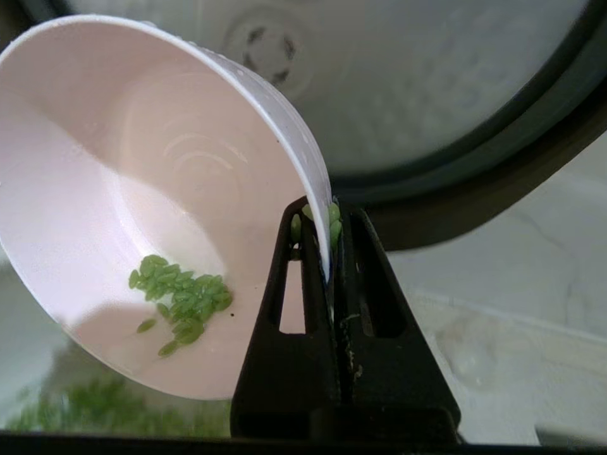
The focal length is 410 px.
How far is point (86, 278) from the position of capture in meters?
0.181

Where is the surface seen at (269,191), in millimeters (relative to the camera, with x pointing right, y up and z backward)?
(-14, 15, -167)

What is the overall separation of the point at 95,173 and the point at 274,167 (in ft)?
0.290

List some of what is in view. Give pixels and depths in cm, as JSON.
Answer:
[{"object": "pale pink bowl", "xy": [88, 189], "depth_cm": 18.5}]

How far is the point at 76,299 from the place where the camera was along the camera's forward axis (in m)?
0.175

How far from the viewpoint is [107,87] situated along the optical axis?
158 mm

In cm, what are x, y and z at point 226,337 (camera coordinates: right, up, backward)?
(-3.4, -4.9, -17.9)

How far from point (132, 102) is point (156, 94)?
0.012 m

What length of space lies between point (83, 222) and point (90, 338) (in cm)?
5.3

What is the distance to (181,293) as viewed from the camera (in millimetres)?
189

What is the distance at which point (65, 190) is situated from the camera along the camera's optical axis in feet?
0.585

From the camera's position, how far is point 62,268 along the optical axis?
17.6 centimetres

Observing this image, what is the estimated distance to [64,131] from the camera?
16.8cm

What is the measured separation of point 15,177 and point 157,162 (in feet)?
0.189

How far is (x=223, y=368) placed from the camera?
169mm
